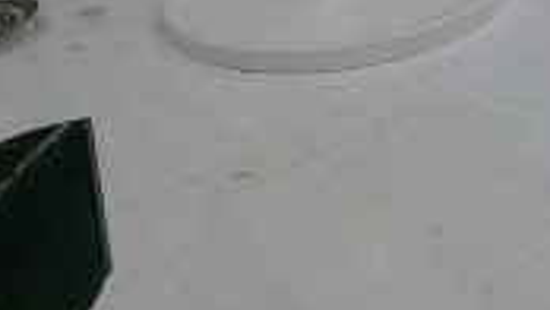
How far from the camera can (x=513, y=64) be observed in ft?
1.010

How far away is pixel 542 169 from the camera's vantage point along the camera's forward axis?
0.783 feet

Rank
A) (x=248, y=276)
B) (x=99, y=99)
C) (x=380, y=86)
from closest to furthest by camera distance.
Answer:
(x=248, y=276) < (x=380, y=86) < (x=99, y=99)

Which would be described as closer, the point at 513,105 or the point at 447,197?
the point at 447,197

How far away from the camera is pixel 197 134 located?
11.87 inches

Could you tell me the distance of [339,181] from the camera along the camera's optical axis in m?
0.254

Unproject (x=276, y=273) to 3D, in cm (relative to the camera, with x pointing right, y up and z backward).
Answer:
(0.1, -3.7, -21.9)

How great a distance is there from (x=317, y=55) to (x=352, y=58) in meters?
0.017

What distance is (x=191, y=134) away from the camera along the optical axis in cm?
30.2

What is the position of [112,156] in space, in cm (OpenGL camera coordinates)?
(-6.7, 0.0, -29.8)

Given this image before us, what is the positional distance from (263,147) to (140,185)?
0.165ft

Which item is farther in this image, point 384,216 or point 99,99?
point 99,99

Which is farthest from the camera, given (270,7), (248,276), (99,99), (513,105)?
(270,7)

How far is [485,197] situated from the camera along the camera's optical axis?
232mm

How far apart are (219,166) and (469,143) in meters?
0.098

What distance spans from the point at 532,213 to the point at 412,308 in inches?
2.23

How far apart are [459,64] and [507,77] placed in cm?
2.6

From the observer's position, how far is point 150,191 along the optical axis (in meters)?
0.270

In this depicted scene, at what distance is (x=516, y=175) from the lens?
23.9 cm

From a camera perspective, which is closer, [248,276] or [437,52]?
[248,276]

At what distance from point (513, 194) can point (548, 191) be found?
0.039ft

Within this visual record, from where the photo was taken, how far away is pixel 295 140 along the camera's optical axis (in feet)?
0.929

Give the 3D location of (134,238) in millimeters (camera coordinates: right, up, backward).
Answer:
(-48, -29, -247)
